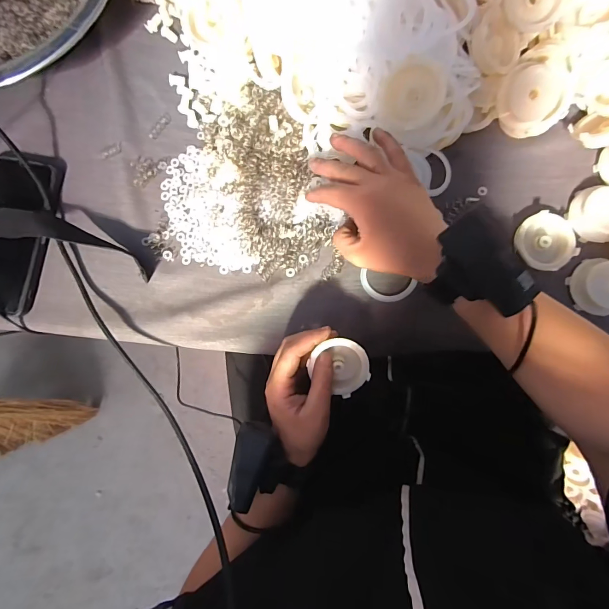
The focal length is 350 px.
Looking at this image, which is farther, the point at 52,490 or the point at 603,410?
the point at 52,490

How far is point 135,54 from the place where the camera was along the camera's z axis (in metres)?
0.378

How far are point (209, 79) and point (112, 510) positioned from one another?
1.211 m

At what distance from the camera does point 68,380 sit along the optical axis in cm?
106.2

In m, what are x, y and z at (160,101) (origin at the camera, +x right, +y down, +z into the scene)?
(-0.156, -0.220, 0.375)

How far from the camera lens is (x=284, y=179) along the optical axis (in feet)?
1.151

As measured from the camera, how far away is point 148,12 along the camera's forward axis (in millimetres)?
381

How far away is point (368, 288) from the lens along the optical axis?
346 millimetres

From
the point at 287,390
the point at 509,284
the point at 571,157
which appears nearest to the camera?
the point at 509,284

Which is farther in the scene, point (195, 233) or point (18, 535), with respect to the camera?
point (18, 535)

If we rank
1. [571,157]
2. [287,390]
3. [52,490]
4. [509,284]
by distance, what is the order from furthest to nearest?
[52,490], [571,157], [287,390], [509,284]

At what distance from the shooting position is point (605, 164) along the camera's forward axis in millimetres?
340

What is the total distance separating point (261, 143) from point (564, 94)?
11.47 inches

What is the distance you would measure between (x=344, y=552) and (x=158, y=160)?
584mm

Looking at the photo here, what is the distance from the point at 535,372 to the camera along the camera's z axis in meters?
0.255

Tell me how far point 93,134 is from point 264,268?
243 millimetres

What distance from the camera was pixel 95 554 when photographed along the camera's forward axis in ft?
3.444

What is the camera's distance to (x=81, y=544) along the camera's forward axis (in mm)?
1051

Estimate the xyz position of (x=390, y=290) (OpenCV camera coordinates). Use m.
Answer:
(0.085, -0.014, 0.344)

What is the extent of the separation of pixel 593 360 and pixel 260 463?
0.259m

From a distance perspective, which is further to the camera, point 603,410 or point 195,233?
point 195,233

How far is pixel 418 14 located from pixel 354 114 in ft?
0.310

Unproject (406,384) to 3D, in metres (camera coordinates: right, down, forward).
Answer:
(0.166, 0.130, 0.560)
